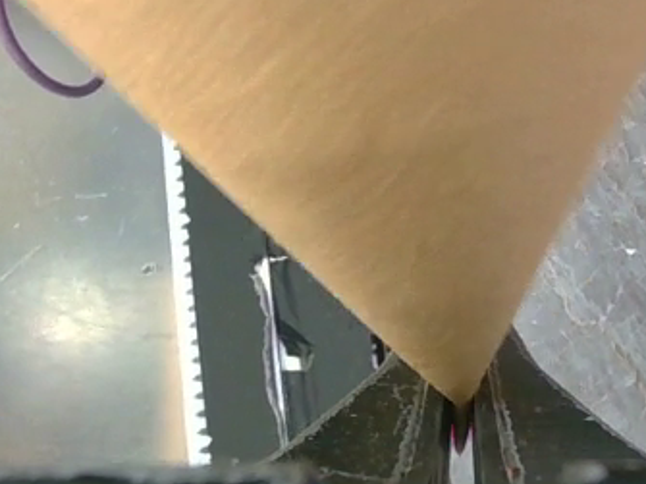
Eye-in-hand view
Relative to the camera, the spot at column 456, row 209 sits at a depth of 8.3 centimetres.
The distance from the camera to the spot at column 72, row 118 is 61.8 centimetres.
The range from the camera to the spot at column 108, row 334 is 57.0 centimetres.
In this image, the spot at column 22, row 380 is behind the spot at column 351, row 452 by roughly 50.8 centimetres.
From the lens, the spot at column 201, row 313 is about 54.4 centimetres away.
